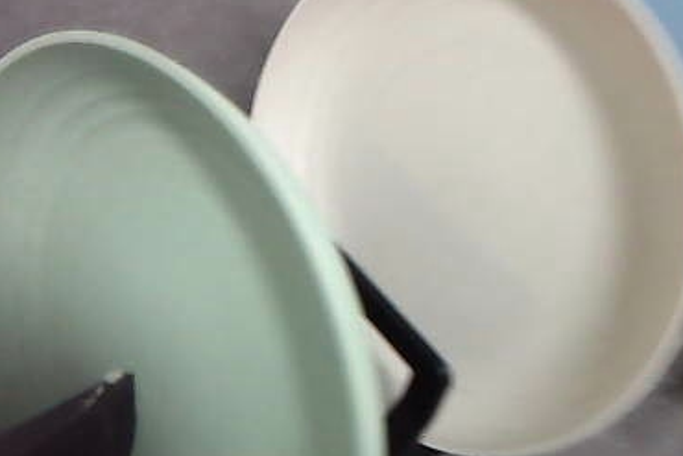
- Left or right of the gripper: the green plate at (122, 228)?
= left
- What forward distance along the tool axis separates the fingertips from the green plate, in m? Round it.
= 0.13
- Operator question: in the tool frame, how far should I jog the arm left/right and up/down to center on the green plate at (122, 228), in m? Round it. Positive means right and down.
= -0.09, 0.02
